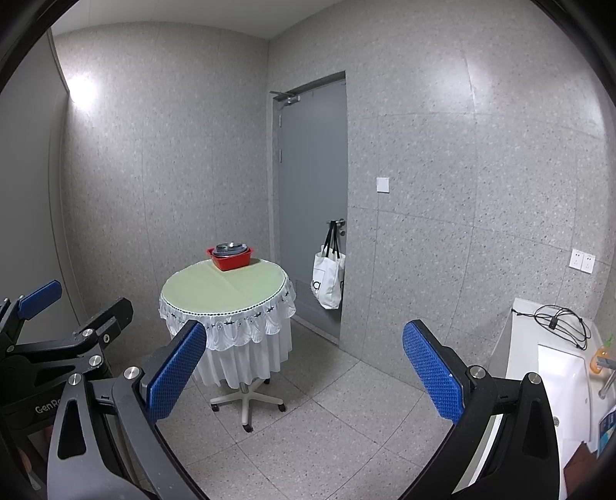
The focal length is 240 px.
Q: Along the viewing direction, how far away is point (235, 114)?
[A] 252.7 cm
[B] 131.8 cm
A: [B]
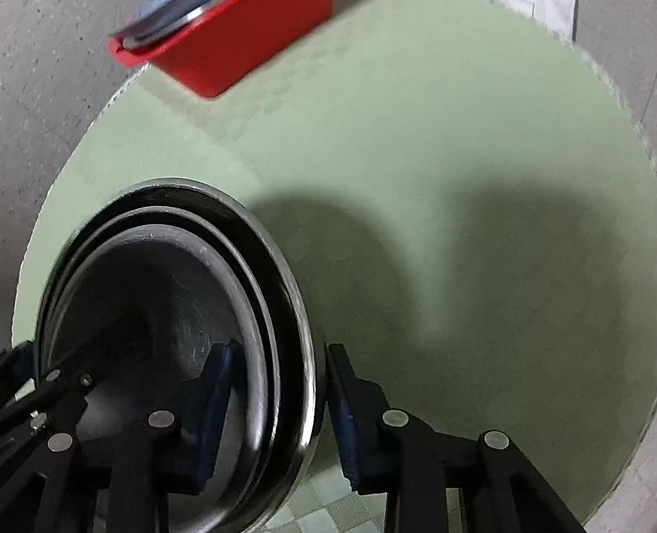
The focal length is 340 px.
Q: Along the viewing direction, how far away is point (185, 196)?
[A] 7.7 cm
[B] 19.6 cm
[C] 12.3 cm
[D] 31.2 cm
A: [C]
